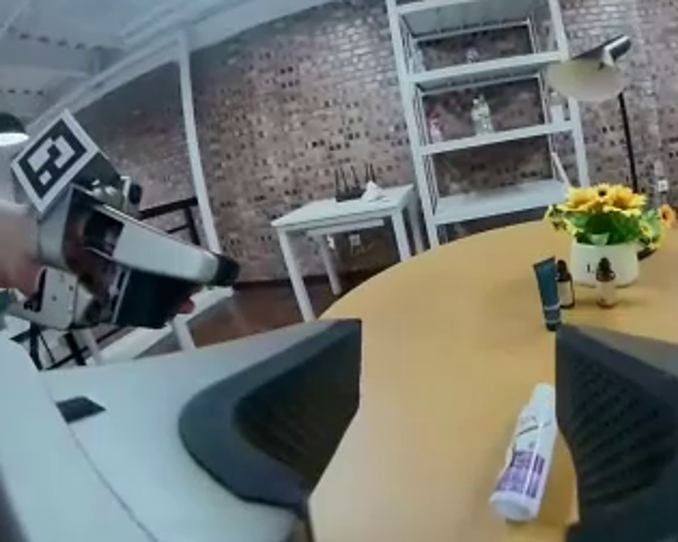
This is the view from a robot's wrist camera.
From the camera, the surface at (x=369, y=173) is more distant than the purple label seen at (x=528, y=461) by 2.35 m.
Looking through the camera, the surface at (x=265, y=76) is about 2.65 m away.
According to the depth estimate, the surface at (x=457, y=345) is 0.49 m from the camera.
